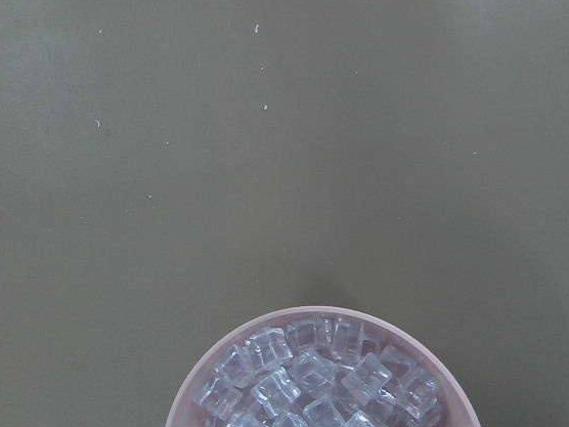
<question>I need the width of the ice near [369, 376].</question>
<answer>1.1 in.</answer>
